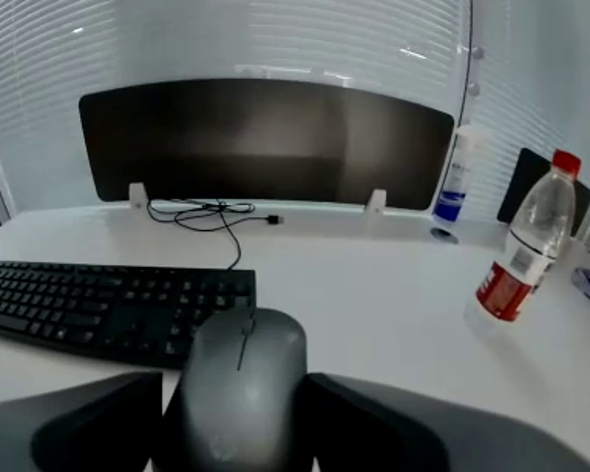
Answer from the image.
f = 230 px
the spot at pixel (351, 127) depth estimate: 46.3 cm
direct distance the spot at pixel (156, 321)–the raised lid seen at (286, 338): not in view
